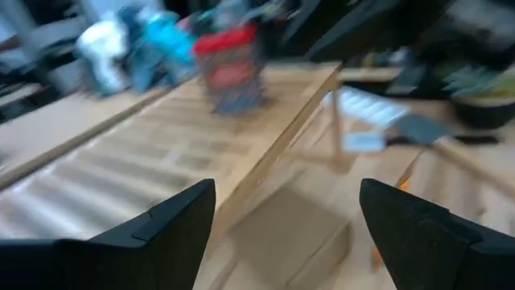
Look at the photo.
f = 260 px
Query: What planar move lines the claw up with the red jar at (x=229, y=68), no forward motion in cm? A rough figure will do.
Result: left by 4 and up by 4
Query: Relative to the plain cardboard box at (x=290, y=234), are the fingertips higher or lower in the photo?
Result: higher
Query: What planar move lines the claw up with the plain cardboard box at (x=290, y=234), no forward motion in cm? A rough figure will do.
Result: right by 2 and down by 14
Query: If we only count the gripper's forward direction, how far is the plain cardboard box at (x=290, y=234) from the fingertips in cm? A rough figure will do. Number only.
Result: 15
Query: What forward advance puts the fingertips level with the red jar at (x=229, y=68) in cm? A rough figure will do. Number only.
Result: 19
